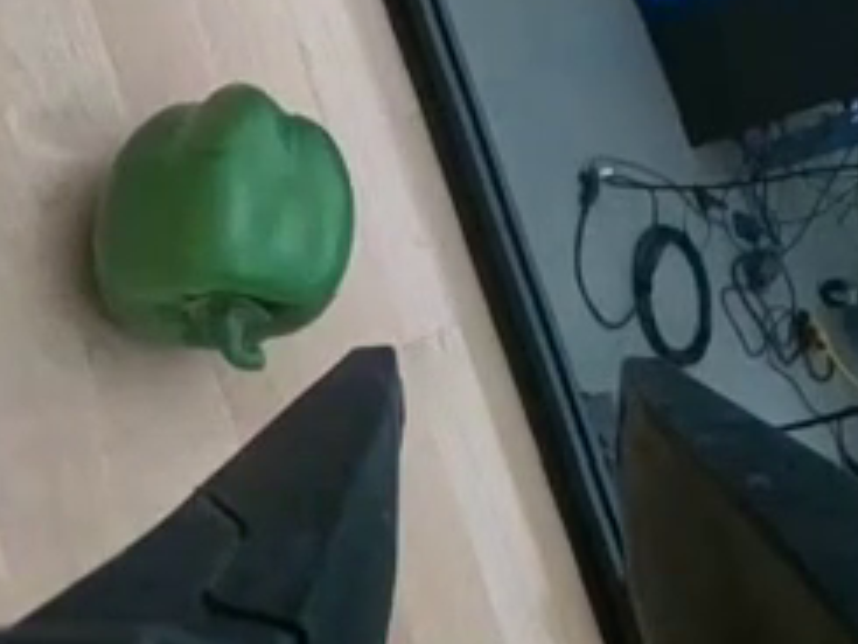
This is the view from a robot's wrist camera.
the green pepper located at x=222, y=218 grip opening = 0.078 metres
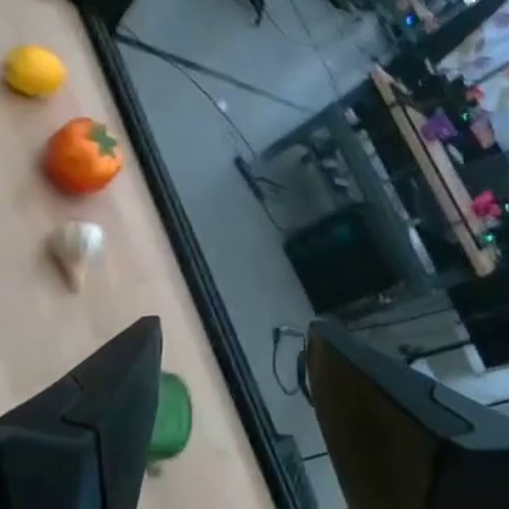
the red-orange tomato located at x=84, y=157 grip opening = 0.077 metres
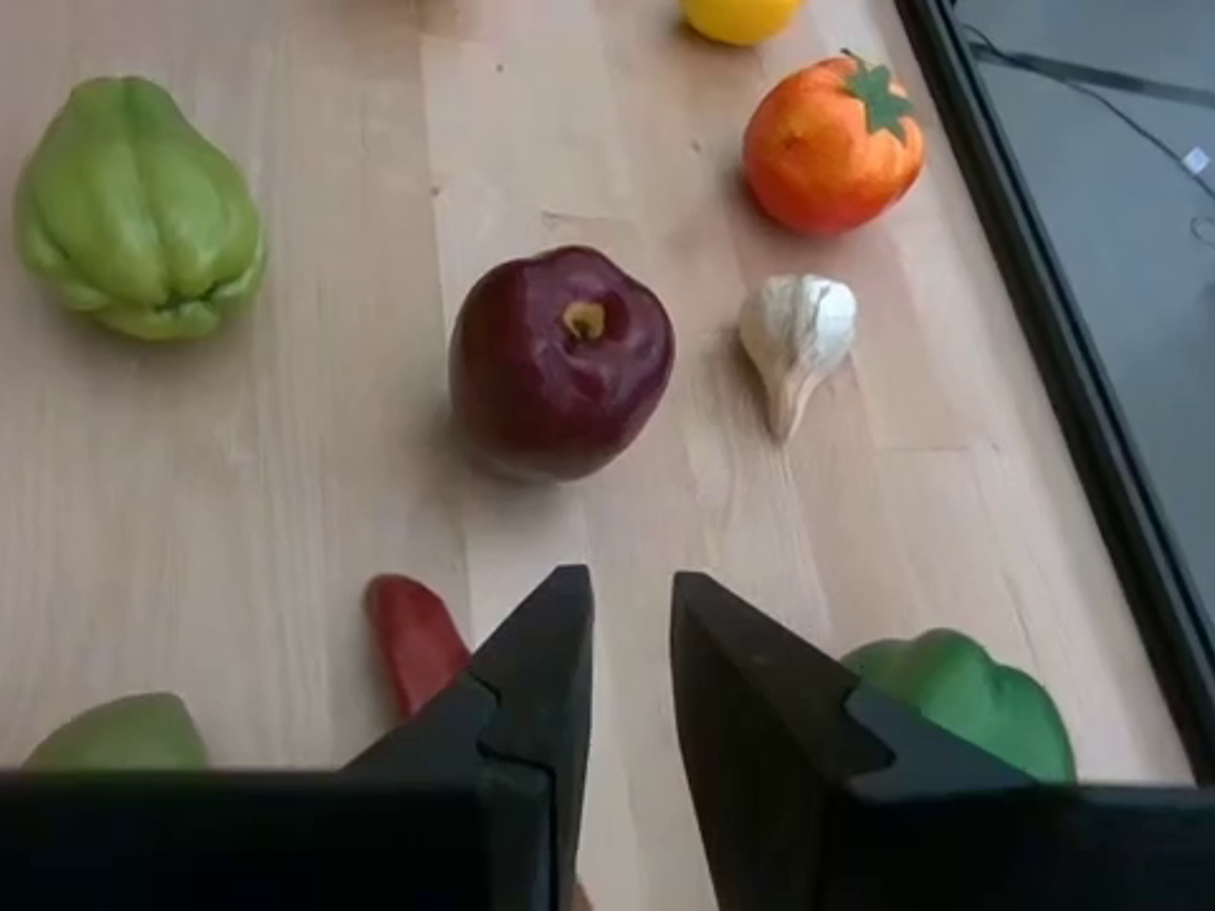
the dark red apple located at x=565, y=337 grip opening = 0.067 metres
